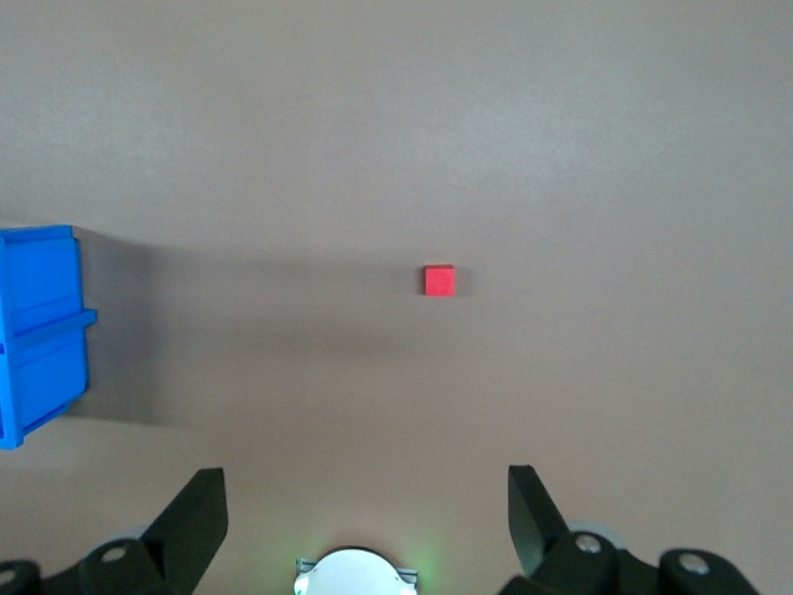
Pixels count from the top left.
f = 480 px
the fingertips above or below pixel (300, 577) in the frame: above
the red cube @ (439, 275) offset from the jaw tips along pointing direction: 44.0 centimeters
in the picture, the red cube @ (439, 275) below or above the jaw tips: above
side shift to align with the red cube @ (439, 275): 6.4 centimeters to the right
